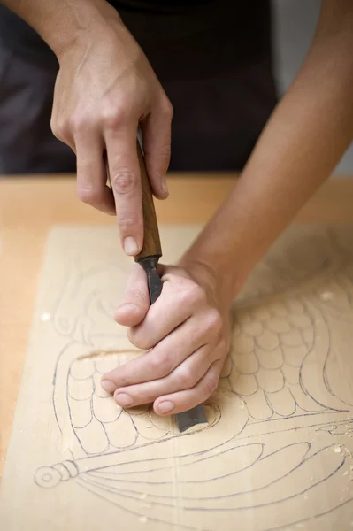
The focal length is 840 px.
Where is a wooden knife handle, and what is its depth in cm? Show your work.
Location: (148, 216)
Edge pixels: (137, 142), (151, 255)
Apparent size = sqrt((151 - 137)^2 + (255 - 142)^2) = 114 px
Real size ≈ 8.5 cm
Depth = focal length * real size / apparent size = 840 * 8.5 / 114 = 62.6 cm
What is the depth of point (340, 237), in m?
0.80
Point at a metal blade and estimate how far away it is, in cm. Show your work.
Location: (155, 293)
Edge pixels: (146, 257), (192, 426)
Apparent size = sqrt((192 - 146)^2 + (426 - 257)^2) = 175 px
Real size ≈ 13.1 cm
Depth = focal length * real size / apparent size = 840 * 13.1 / 175 = 62.9 cm
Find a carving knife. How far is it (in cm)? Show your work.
Location: (153, 273)
Edge pixels: (137, 143), (190, 427)
Apparent size = sqrt((190 - 137)^2 + (427 - 143)^2) = 289 px
Real size ≈ 21.6 cm
Depth = focal length * real size / apparent size = 840 * 21.6 / 289 = 62.8 cm
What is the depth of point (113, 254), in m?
0.78
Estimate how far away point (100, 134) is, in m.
0.59
